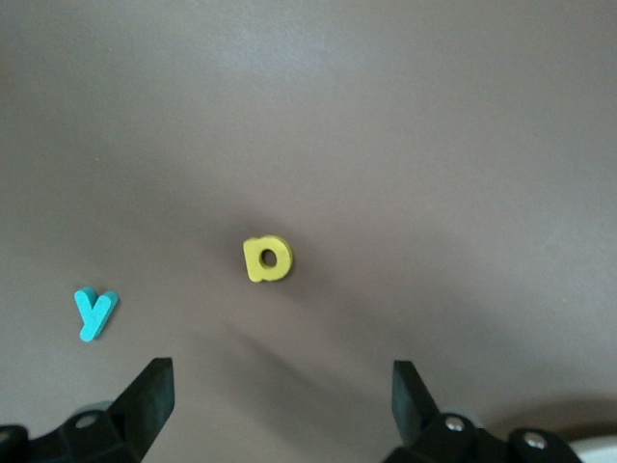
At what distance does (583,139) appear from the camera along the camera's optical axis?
187mm

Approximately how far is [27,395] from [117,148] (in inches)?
7.15

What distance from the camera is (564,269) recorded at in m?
0.20

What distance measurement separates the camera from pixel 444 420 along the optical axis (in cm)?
10.6

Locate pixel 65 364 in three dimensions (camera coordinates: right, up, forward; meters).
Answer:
(-0.161, -0.086, 0.242)

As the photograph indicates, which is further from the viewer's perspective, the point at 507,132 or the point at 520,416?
the point at 520,416

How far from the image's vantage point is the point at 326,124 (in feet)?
0.65

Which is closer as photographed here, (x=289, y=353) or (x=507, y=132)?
(x=507, y=132)

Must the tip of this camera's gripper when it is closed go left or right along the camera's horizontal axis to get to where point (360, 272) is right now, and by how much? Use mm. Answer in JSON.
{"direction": "right", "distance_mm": 39}

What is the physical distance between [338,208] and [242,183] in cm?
5.6

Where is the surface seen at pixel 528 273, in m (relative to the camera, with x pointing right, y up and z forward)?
(0.119, -0.022, 0.202)

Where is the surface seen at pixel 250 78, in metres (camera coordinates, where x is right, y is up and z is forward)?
(-0.032, 0.082, 0.198)

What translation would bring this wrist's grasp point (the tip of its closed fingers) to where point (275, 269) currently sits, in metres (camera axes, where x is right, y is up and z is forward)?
(-0.009, 0.039, 0.044)

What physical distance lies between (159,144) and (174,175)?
1.9cm

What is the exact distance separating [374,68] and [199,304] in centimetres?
16.5

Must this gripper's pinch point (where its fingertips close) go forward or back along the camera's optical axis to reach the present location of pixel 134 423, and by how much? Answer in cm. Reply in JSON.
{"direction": "back", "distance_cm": 4.7}

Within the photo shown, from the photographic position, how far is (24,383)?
0.25 m

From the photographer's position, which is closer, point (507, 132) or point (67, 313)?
point (507, 132)

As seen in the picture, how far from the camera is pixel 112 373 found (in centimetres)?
24.0

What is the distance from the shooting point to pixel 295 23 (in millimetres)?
191

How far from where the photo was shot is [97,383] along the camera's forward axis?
242mm

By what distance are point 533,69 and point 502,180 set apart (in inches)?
2.19

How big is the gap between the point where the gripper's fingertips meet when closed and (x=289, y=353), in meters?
0.06

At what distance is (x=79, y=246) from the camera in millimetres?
226

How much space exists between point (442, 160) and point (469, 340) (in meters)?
0.10
